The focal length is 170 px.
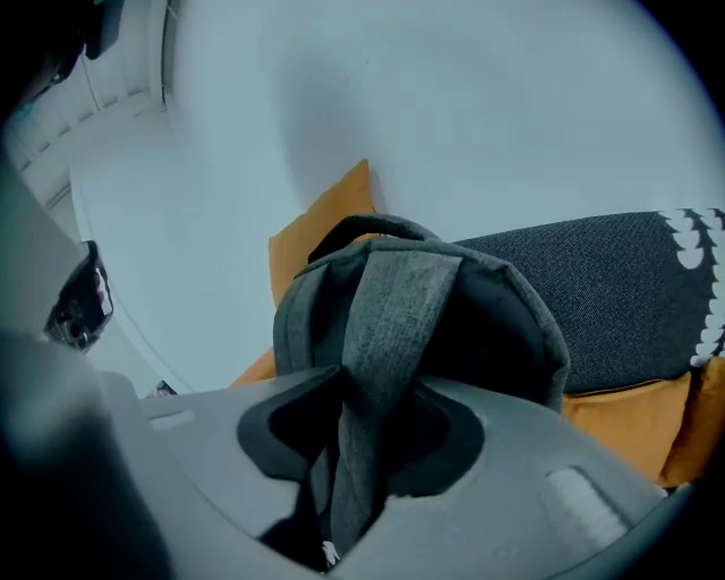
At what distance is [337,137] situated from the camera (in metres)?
0.235

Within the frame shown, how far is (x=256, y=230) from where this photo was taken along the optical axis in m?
0.581

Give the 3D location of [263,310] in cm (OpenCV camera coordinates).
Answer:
(-39.6, 8.9, 61.6)

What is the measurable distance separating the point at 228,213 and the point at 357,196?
0.811 metres

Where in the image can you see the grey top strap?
[391,305]

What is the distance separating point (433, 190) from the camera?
0.204m

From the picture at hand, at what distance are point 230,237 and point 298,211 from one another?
597 mm

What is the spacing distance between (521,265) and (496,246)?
3.8 centimetres

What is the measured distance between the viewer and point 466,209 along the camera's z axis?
0.627 ft

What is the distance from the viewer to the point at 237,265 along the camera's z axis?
2.285 ft

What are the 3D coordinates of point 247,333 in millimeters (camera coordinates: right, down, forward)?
(-497, 193, 637)

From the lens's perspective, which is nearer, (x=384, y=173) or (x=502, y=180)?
(x=502, y=180)

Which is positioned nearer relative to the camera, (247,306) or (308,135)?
(308,135)

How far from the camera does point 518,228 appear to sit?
0.525 feet

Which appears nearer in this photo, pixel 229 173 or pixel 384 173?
pixel 384 173

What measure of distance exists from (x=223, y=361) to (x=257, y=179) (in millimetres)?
814

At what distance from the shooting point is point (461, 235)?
0.210 metres

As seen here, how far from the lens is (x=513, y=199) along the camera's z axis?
5.86 inches
